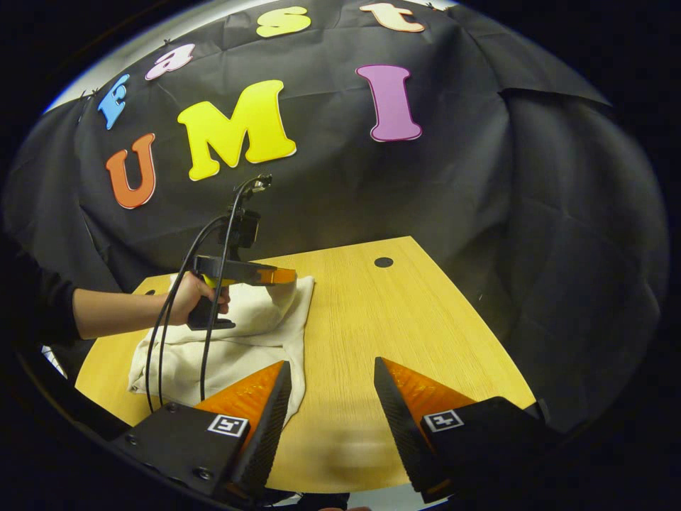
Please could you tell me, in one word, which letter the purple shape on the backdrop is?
I

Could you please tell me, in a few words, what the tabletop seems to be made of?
Light-coloured wood

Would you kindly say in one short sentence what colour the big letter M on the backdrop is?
The letter M is yellow.

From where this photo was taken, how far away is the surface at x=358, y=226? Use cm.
Around 74.3 cm.

